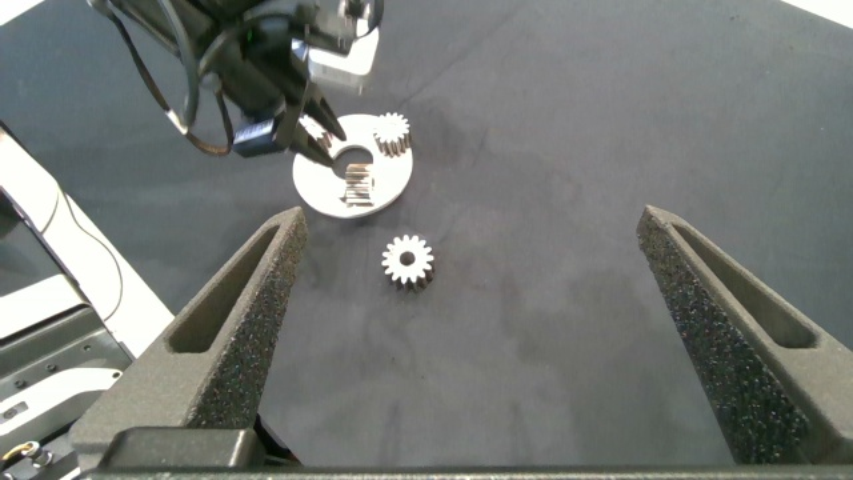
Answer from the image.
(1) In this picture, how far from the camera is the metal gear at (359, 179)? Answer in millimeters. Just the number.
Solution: 483
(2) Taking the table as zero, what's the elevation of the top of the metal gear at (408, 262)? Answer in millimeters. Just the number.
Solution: 17
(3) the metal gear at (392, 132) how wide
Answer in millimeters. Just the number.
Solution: 40
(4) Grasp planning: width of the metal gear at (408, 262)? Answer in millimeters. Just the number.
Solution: 51
